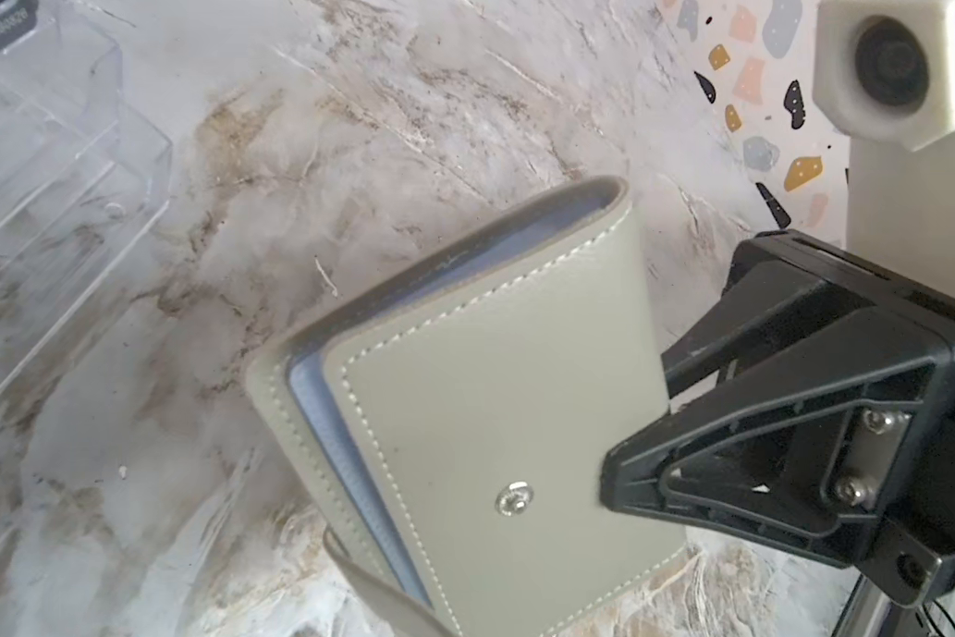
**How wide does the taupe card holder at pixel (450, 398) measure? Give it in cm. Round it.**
A gripper closing on the taupe card holder at pixel (450, 398) needs an opening of about 8 cm.

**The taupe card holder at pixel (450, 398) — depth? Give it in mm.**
From the lens, the taupe card holder at pixel (450, 398) is about 119 mm away.

